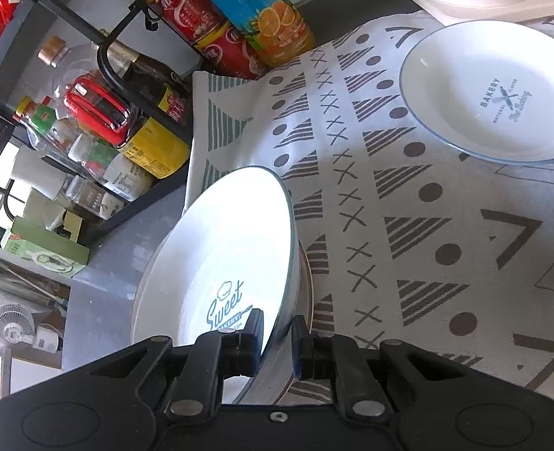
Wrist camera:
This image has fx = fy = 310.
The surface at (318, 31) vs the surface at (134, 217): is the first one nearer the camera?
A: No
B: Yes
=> B
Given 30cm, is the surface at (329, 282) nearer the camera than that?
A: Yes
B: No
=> A
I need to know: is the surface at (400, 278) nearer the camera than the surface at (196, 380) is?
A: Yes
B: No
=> B
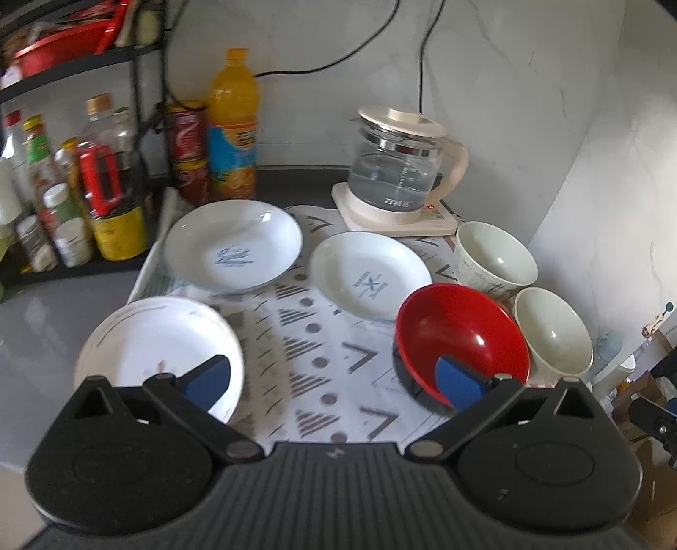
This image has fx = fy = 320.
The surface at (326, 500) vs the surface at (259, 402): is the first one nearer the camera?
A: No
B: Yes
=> B
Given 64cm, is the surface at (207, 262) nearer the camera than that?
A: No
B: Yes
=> B
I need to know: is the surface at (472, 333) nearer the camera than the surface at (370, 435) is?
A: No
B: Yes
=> A
